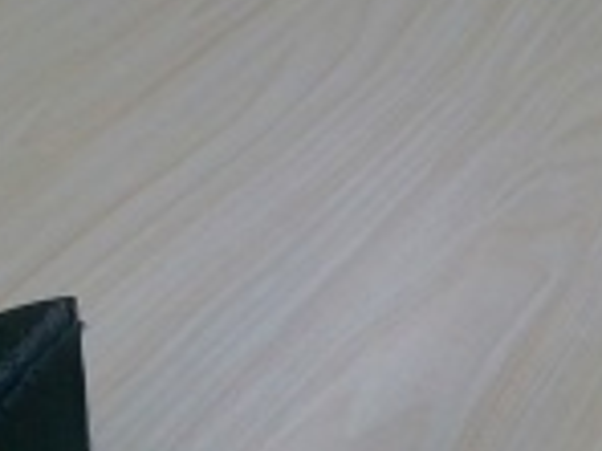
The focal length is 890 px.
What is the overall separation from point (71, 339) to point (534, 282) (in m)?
0.238

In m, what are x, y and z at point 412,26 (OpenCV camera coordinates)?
(0.050, -0.088, 0.397)

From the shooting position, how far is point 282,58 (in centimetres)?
38.0

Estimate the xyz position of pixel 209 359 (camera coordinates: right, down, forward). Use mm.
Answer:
(-29, 43, 283)

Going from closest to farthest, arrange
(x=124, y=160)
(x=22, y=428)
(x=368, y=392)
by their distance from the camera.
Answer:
(x=22, y=428) < (x=368, y=392) < (x=124, y=160)

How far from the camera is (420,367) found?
282mm

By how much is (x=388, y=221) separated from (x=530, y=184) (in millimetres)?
59

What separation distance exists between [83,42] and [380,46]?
0.126m

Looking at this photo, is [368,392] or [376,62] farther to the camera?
[376,62]

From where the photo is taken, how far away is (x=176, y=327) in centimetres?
29.1

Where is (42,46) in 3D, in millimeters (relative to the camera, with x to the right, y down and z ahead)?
(-108, -75, 384)

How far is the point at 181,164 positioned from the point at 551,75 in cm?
16.2

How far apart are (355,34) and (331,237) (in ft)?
0.381

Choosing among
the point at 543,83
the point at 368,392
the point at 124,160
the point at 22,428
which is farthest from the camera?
the point at 543,83

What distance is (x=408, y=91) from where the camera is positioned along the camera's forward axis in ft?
1.209

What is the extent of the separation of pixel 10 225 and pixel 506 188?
0.595 feet

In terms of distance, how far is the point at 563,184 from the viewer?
1.102 ft

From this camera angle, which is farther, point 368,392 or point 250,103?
point 250,103

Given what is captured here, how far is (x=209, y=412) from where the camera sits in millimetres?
271

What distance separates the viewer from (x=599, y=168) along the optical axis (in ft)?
1.121

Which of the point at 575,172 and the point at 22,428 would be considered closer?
the point at 22,428

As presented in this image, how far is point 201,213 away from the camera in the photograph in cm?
32.3

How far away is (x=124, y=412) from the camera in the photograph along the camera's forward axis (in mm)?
271
